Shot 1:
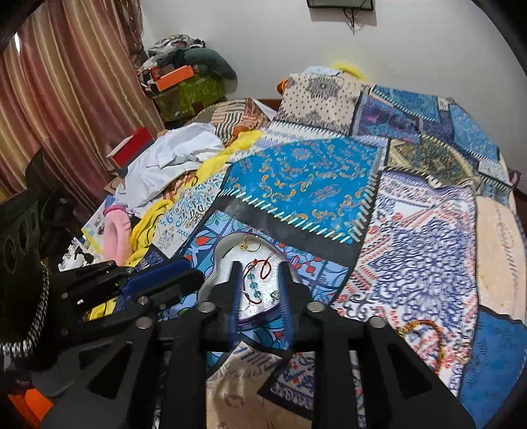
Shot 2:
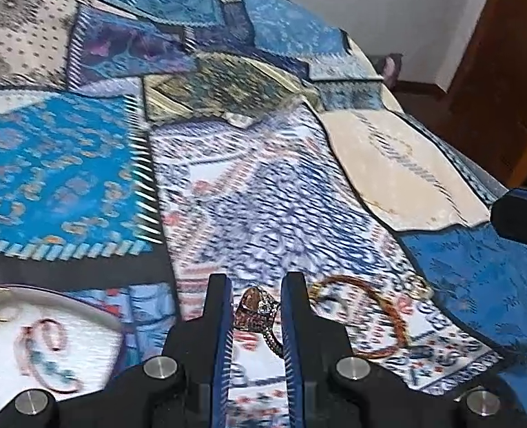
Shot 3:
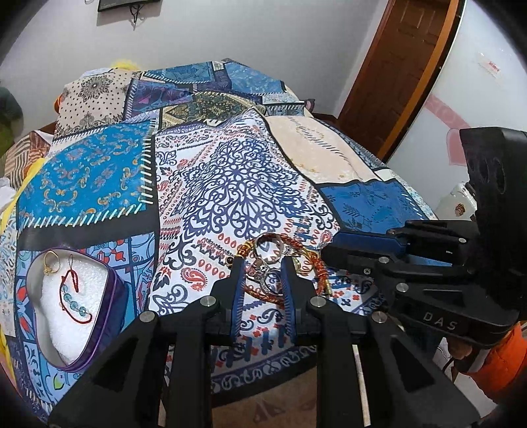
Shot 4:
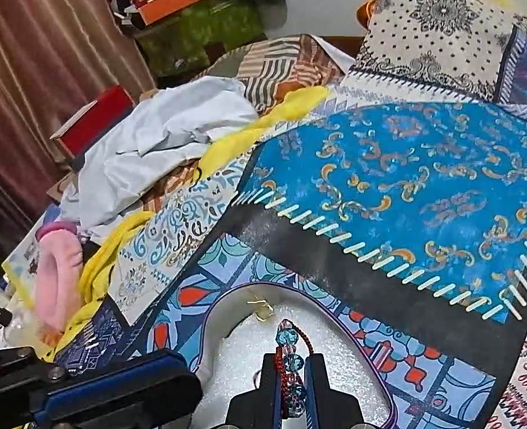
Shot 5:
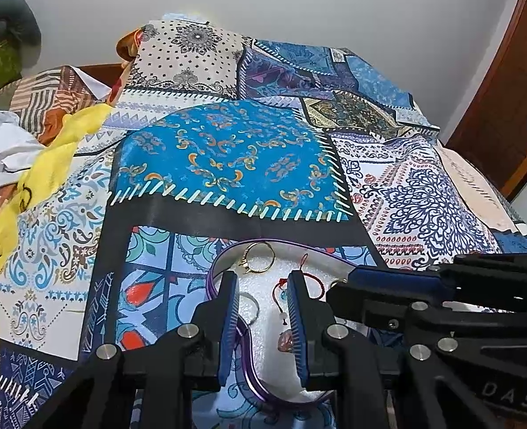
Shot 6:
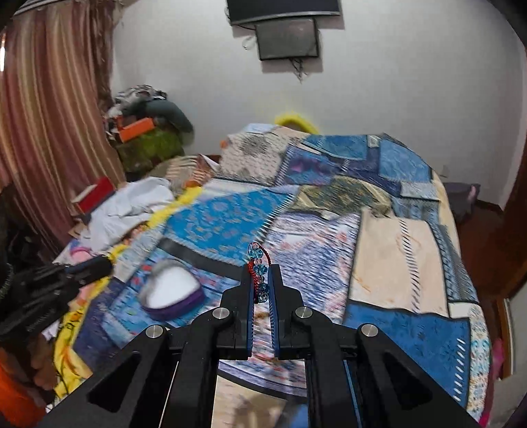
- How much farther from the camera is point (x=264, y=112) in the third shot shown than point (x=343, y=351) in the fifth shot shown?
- 13.7 inches
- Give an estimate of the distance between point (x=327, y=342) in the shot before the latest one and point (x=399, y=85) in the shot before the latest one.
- about 77.7 inches
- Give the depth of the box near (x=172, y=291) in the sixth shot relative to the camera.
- about 11.2 inches
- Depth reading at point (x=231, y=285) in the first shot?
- about 4.1 inches
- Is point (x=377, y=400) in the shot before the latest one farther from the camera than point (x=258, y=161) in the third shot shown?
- no
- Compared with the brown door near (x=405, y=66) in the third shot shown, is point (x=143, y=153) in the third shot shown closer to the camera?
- yes
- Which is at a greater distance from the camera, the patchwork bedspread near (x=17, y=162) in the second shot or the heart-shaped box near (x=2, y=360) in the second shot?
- the patchwork bedspread
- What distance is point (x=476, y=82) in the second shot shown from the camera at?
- about 77.8 inches
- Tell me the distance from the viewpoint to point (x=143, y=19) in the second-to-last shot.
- about 39.7 inches
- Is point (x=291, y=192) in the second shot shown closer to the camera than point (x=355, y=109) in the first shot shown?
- yes
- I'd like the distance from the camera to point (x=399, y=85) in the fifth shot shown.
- about 61.2 inches
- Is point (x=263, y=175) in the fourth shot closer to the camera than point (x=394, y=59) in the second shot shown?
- yes
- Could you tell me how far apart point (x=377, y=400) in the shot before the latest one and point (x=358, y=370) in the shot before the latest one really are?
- about 0.5 inches
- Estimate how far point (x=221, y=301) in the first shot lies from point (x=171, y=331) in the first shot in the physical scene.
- about 1.1 inches
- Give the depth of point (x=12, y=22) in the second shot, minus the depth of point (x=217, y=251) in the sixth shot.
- 4.5 inches
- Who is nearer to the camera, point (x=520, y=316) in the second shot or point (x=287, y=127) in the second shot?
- point (x=520, y=316) in the second shot
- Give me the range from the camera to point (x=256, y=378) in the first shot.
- about 4.8 inches
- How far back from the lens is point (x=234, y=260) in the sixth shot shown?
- about 14.1 inches
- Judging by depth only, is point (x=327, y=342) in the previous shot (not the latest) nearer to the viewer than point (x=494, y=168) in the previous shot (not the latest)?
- yes
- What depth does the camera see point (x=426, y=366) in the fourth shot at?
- about 5.7 inches
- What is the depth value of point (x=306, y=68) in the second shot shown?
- about 27.3 inches
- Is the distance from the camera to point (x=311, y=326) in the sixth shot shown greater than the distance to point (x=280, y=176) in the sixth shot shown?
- no
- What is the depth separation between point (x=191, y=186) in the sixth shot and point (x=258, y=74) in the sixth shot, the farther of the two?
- about 10.2 inches
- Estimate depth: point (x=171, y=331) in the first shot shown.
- about 2.8 inches
